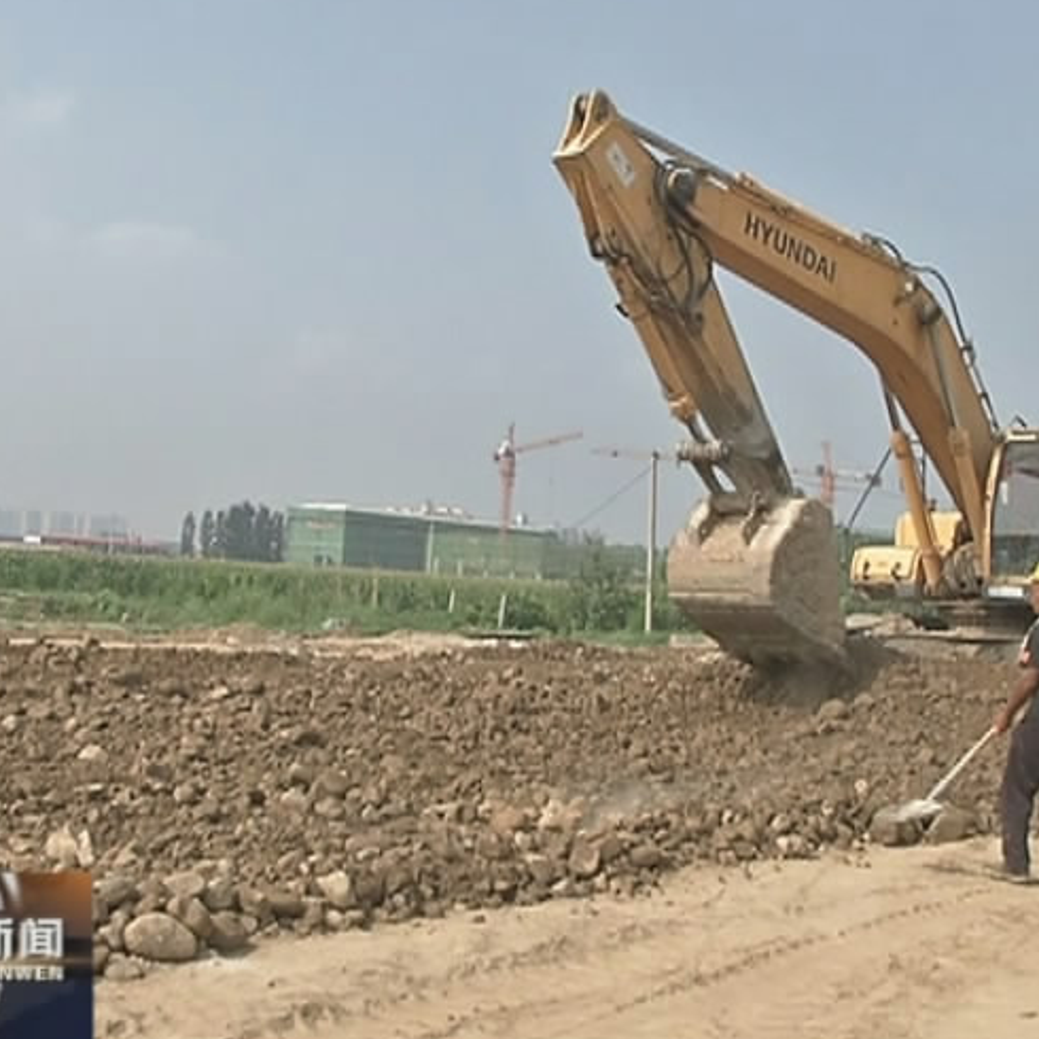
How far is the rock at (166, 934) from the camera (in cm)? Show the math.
Endpoints: (122, 939), (198, 940)
True size ≈ 26.8 cm
Size in pixels = √((198 − 122)² + (940 − 939)²) = 76 px
Focal length ≈ 1720 px
Depth = focal length × true size ÷ size in pixels = 1720 × 26.8 ÷ 76 = 606.5 cm
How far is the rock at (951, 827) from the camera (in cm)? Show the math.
Endpoints: (927, 830), (978, 829)
True size ≈ 27.6 cm
Size in pixels = √((978 − 927)² + (830 − 829)²) = 51 px
Depth = focal length × true size ÷ size in pixels = 1720 × 27.6 ÷ 51 = 930.8 cm
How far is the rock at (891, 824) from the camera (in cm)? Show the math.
Endpoints: (868, 826), (923, 826)
True size ≈ 29.7 cm
Size in pixels = 923 − 868 = 55 px
Depth = focal length × true size ÷ size in pixels = 1720 × 29.7 ÷ 55 = 928.8 cm
